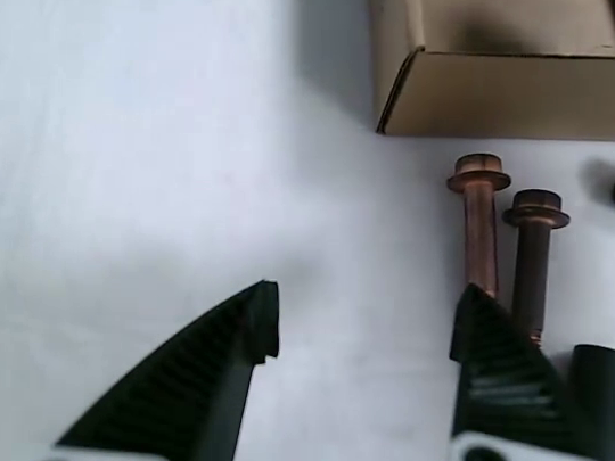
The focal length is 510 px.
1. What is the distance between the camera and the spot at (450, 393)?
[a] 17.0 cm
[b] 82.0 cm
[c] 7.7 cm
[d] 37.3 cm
a
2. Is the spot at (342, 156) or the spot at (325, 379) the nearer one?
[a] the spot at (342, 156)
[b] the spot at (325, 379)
b
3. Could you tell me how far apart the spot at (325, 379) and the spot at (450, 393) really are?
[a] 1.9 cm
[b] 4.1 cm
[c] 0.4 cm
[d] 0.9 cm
b
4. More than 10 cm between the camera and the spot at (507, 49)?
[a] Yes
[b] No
a
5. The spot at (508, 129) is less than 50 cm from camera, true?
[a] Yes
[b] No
a
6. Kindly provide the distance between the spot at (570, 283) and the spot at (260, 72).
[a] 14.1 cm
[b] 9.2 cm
a
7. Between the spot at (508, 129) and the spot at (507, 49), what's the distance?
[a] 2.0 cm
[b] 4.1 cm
b
